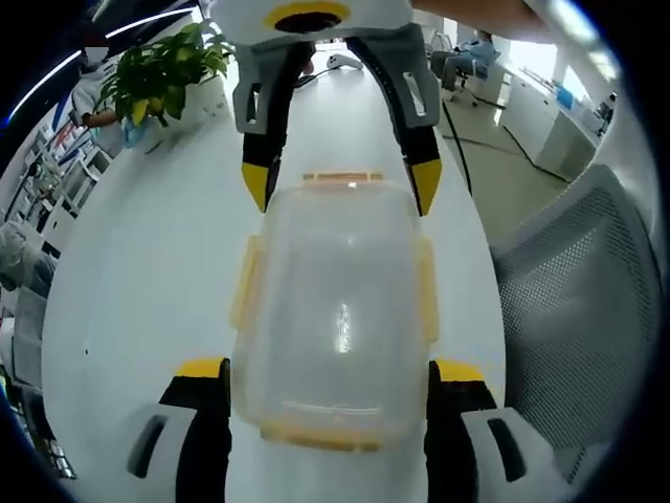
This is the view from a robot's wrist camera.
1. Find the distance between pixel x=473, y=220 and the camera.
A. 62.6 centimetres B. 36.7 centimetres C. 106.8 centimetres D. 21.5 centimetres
D
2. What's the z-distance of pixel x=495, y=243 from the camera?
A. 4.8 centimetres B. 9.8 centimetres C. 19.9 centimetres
C
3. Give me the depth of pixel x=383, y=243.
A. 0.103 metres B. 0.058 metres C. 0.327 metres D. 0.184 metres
D
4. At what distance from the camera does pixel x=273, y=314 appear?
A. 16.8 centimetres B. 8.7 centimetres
A
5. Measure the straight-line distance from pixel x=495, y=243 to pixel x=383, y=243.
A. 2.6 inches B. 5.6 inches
B
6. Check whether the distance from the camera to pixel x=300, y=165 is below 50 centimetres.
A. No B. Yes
B
